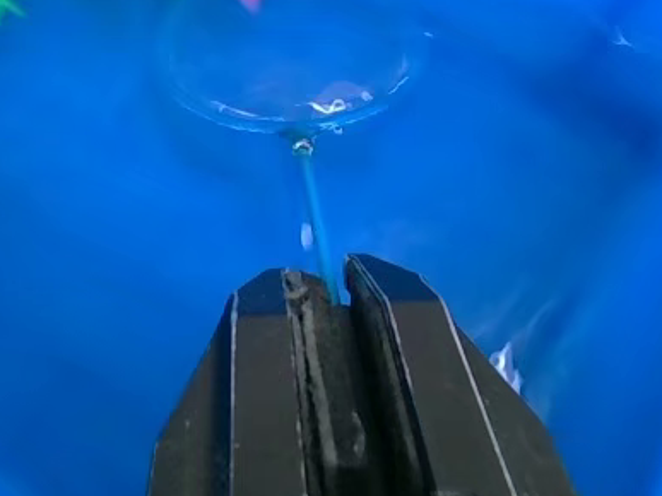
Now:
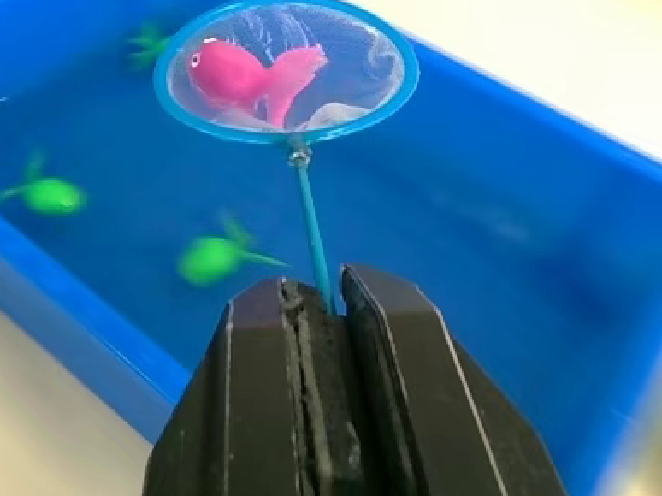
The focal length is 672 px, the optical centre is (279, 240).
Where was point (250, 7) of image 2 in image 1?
out of view
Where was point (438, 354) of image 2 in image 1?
on the gripper
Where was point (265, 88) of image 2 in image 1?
moved
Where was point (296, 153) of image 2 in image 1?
moved
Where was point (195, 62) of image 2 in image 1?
moved
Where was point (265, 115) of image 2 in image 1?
moved
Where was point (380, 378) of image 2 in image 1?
on the gripper
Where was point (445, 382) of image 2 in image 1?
on the gripper
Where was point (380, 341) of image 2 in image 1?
on the gripper
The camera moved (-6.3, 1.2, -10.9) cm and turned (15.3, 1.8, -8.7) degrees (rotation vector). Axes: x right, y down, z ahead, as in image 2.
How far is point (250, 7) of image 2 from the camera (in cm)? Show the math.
Same point in image 1: out of view, so can't triangulate
Depth ~ 20.5 cm
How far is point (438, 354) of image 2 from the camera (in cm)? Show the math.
Same point in image 1: it moves with the camera, so can't triangulate
Depth ~ 6.8 cm
